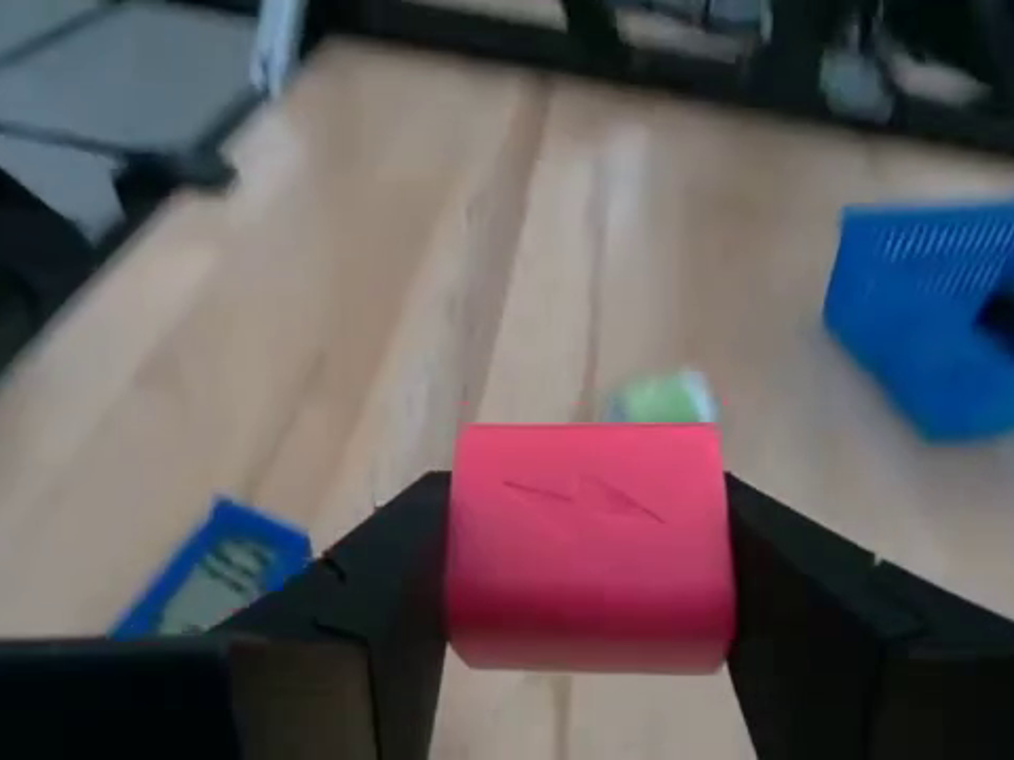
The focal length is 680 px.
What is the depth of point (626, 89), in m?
0.549
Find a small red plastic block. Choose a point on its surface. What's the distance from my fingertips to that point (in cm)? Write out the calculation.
Where the fingertips would meet: at (572, 499), depth: about 10.9 cm
Small red plastic block: at (590, 558), depth: about 8.8 cm
Forward = object depth - fingertip depth = 8.8 - 10.9 = -2.1 cm
Right of the fingertips: about 0.0 cm
Down from the fingertips: about 0.4 cm
Total distance = sqrt(forward^2 + right^2 + down^2) = sqrt((-2.1)^2 + 0.0^2 + 0.4^2) = 2.1 cm
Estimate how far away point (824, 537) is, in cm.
8.0
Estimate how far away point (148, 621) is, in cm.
19.2
